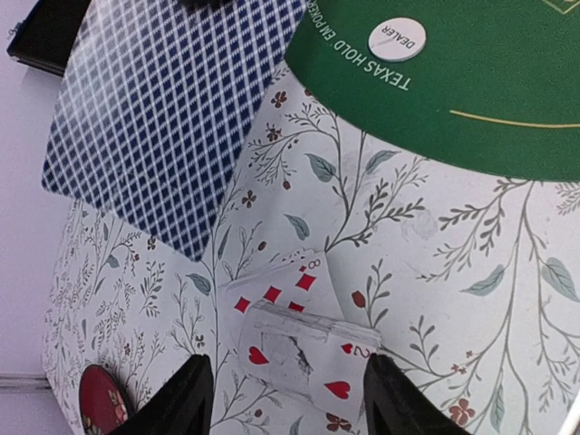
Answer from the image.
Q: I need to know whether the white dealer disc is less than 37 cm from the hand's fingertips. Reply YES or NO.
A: YES.
